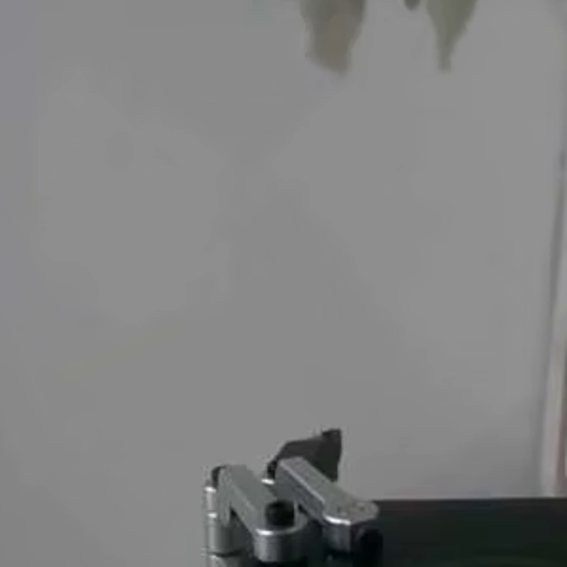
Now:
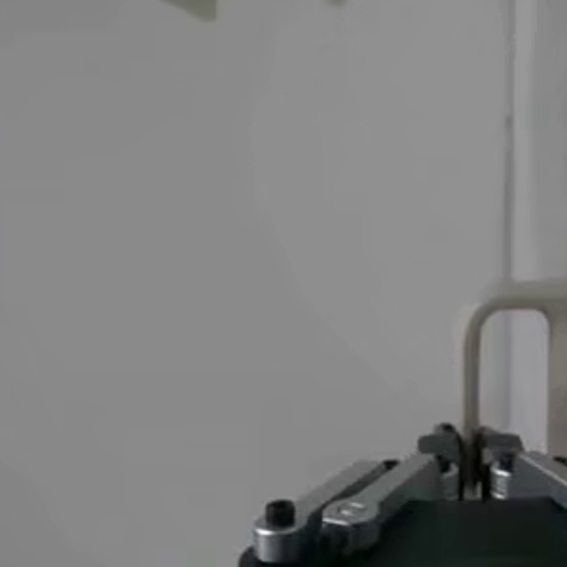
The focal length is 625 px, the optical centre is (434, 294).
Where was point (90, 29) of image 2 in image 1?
[201, 50]
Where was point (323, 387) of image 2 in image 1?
[375, 384]
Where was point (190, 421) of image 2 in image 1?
[252, 404]
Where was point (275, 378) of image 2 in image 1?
[333, 371]
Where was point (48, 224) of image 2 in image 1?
[146, 217]
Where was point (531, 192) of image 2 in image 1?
out of view
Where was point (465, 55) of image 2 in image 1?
[529, 97]
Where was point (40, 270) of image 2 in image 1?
[135, 257]
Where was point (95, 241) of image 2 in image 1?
[186, 236]
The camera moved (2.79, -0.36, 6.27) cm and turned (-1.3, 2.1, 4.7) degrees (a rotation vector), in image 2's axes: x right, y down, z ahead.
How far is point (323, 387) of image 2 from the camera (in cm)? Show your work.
Same point in image 1: (375, 384)
Lens distortion: small
With the camera's turn undone = (375, 384) rotated by (1.3, -2.1, -4.7) degrees = (359, 375)
Parallax in x = 359 - 323 = 36 px
Pixels from centre = 359 - 434 = -75 px
Depth = (focal length · move right - pixels from centre · move ahead) / parallax = (625 · 2.79 - (-75) · 6.27) / 36 = (1743.75 - (-470.25)) / 36 = 2214 / 36 = 61.5 cm
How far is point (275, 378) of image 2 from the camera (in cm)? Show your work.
Same point in image 1: (333, 371)
Lens distortion: small
With the camera's turn undone = (333, 371) rotated by (1.3, -2.1, -4.7) degrees = (316, 366)
Parallax in x = 316 - 275 = 41 px
Pixels from centre = 316 - 434 = -118 px
Depth = (focal length · move right - pixels from centre · move ahead) / parallax = (625 · 2.79 - (-118) · 6.27) / 41 = (1743.75 - (-739.86)) / 41 = 2483.61 / 41 = 60.6 cm
